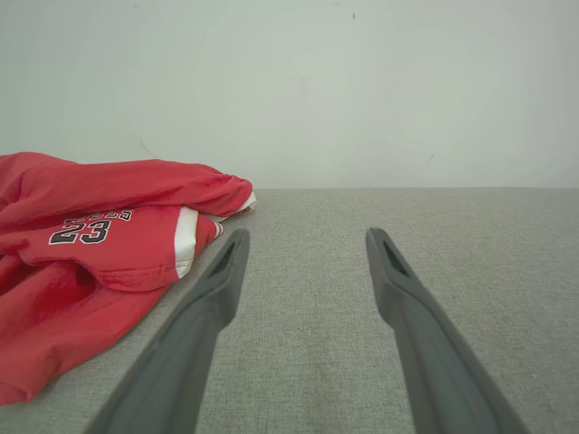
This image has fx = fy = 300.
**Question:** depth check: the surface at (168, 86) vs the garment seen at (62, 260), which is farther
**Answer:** The surface at (168, 86).

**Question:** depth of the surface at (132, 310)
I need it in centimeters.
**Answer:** Approximately 22.2 centimeters.

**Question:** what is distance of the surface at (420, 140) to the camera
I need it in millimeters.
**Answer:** Approximately 558 millimeters.

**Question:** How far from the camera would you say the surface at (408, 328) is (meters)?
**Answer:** Approximately 0.068 meters.

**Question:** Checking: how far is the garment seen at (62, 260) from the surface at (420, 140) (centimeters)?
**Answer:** Approximately 56.8 centimeters.

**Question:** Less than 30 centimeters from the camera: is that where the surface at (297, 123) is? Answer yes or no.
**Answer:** No.

